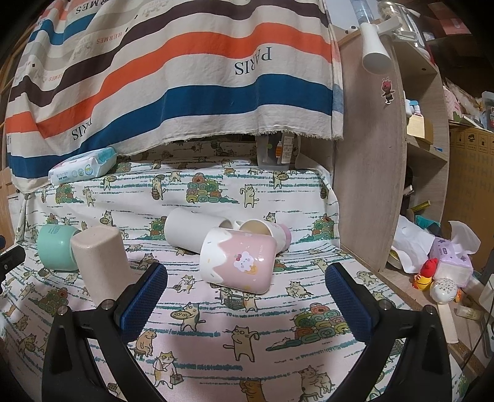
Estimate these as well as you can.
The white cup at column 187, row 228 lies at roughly 0.33 metres from the camera.
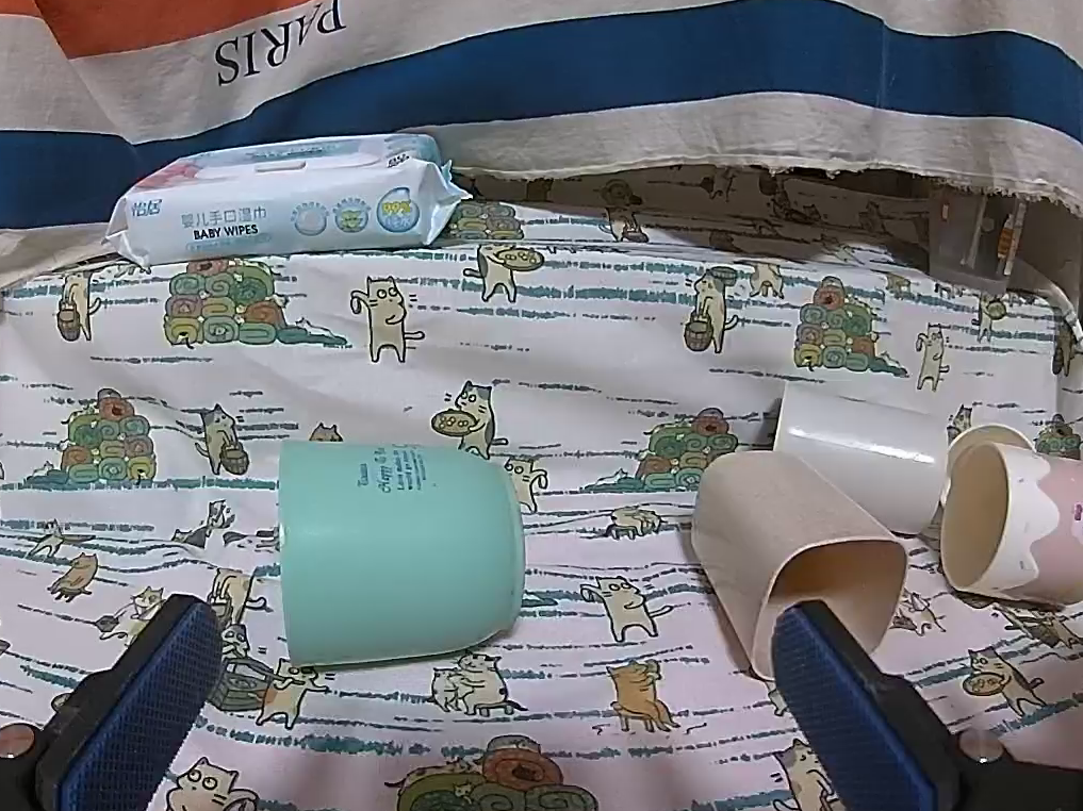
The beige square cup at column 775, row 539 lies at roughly 0.24 metres from the camera.
